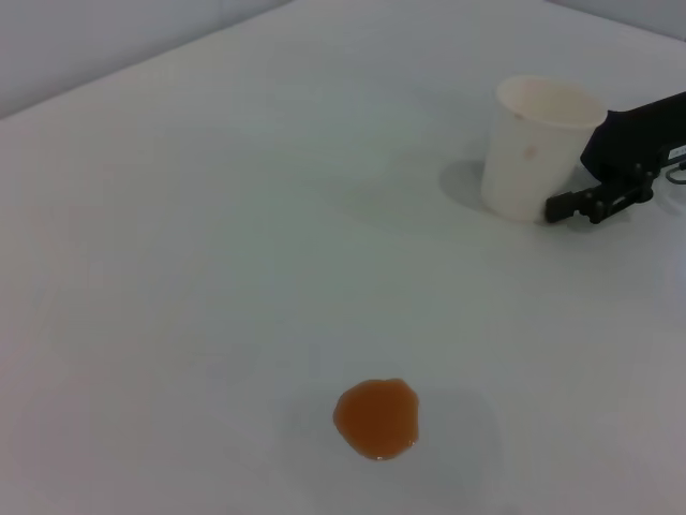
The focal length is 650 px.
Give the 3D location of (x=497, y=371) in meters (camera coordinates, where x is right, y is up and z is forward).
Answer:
(0.087, -0.060, 0.352)

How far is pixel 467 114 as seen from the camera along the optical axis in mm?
584

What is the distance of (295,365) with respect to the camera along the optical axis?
33.8 cm

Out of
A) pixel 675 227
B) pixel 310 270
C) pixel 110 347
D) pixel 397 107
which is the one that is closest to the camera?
pixel 110 347

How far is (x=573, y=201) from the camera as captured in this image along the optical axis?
444 mm

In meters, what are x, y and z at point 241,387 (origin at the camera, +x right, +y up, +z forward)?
(-0.046, -0.063, 0.322)

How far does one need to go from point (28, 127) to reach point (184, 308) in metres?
0.224

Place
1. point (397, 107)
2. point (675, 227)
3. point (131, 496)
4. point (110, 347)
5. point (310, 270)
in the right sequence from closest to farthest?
1. point (131, 496)
2. point (110, 347)
3. point (310, 270)
4. point (675, 227)
5. point (397, 107)

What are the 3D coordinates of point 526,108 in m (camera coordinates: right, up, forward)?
(0.130, 0.103, 0.448)

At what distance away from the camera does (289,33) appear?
0.680m

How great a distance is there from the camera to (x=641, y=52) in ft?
2.494

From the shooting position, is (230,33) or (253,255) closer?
(253,255)

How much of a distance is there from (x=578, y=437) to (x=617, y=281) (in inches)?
5.45

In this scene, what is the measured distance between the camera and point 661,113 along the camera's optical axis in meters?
0.463

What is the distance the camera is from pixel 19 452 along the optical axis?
0.283 metres

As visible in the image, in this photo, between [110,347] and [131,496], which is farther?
[110,347]

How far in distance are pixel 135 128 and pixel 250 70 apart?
14.6 centimetres

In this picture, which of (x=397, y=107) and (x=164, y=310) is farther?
(x=397, y=107)

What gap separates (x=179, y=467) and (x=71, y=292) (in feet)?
0.421

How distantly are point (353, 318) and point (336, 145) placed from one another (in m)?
0.192

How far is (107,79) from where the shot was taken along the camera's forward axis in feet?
1.817

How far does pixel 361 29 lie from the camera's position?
71.1cm

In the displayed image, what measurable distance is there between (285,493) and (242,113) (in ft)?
1.121
